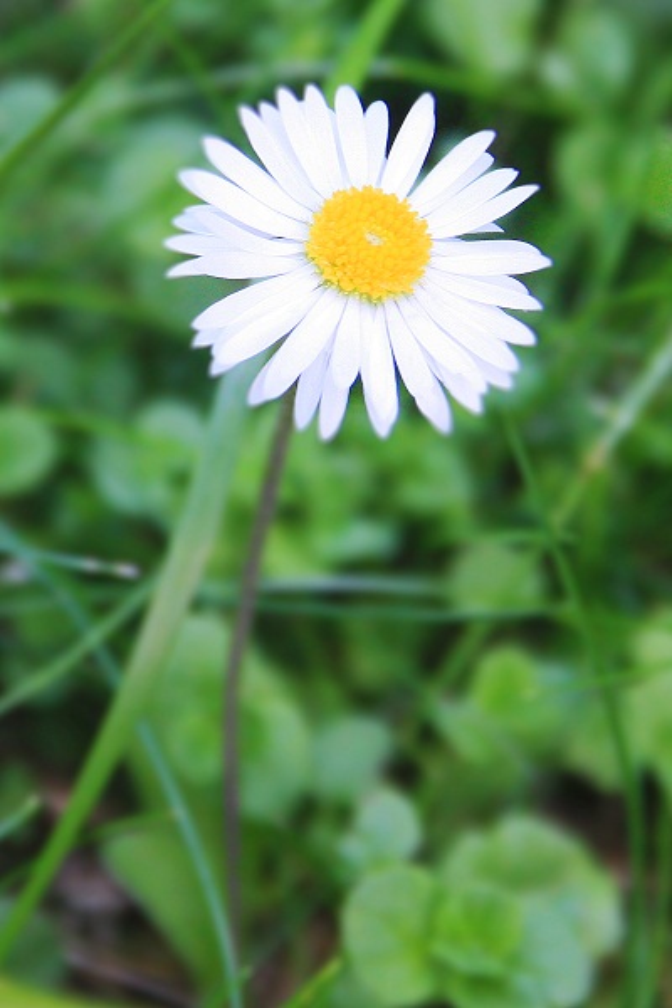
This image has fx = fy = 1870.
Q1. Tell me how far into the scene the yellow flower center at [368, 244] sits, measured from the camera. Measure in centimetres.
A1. 11.4cm

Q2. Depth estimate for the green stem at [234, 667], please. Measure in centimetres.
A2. 13.4cm

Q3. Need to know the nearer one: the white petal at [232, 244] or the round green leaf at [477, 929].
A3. the white petal

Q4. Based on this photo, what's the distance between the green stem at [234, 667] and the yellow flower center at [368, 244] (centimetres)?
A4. 3.5cm

